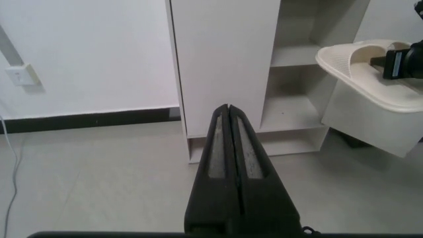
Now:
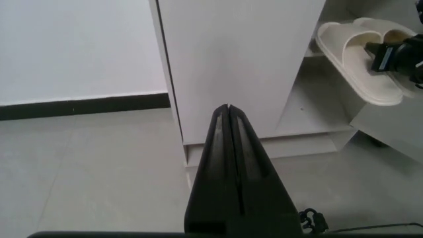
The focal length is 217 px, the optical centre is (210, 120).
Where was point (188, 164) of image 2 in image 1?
[191, 160]
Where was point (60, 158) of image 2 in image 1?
[85, 159]
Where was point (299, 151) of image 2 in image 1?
[285, 151]
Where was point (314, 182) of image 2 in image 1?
[299, 175]
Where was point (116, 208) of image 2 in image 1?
[132, 196]
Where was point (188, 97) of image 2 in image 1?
[193, 94]
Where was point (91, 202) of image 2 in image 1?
[110, 192]
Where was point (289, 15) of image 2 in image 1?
[259, 35]
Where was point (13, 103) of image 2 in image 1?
[50, 115]
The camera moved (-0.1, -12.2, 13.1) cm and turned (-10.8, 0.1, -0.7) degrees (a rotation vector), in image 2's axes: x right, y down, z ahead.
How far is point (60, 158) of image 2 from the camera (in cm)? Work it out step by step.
Match in image 1: (85, 159)
Lens distortion: small
With the camera's turn undone = (85, 159) rotated by (10.8, -0.1, 0.7) degrees = (86, 116)
Parallax in y = 116 - 158 = -42 px
Pixels from centre = 116 - 120 = -4 px
Depth = (focal length * move down - pixels from centre * move ahead) / parallax = (217 * (-12.2) - (-4) * 13.1) / (-42) = (-2647.4 - (-52.4)) / (-42) = -2595 / (-42) = 61.8 cm
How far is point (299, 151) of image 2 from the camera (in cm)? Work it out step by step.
Match in image 1: (285, 151)
Lens distortion: small
With the camera's turn undone = (285, 151) rotated by (10.8, -0.1, 0.7) degrees = (284, 111)
Parallax in y = 111 - 151 = -40 px
Pixels from centre = 111 - 120 = -9 px
Depth = (focal length * move down - pixels from centre * move ahead) / parallax = (217 * (-12.2) - (-9) * 13.1) / (-40) = (-2647.4 - (-117.9)) / (-40) = -2529.5 / (-40) = 63.2 cm
